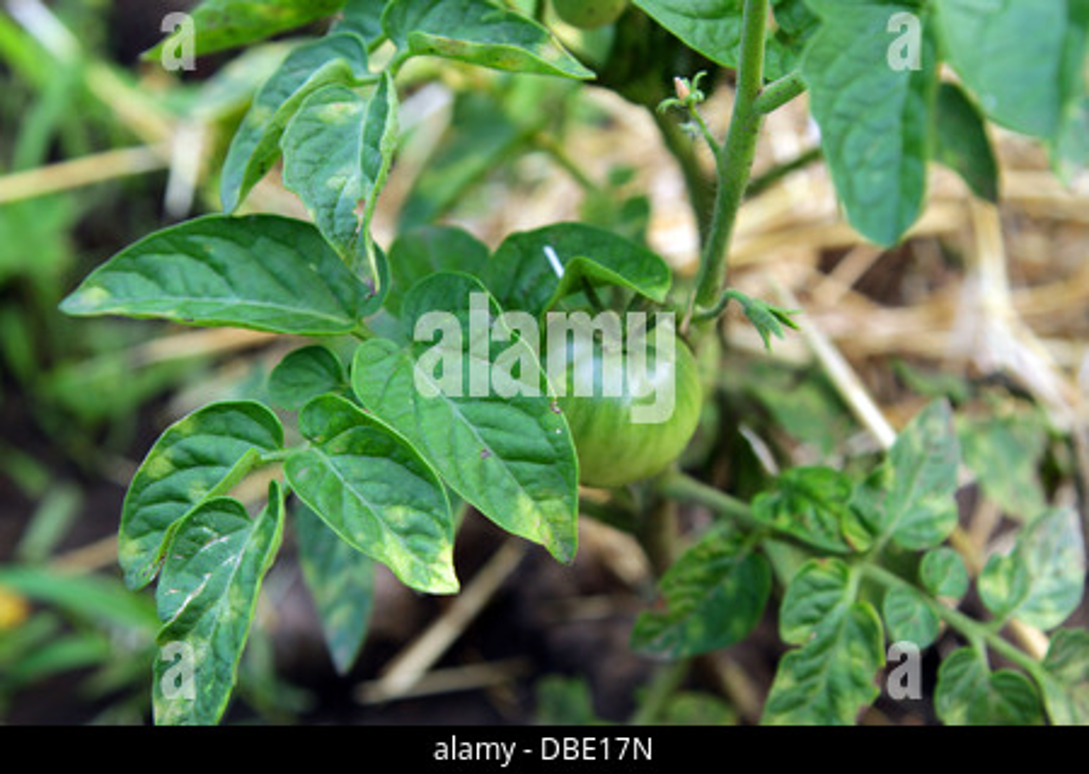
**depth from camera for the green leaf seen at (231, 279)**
46.9 centimetres

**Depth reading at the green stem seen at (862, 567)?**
50.7 centimetres

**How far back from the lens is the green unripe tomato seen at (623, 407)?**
46.5 centimetres

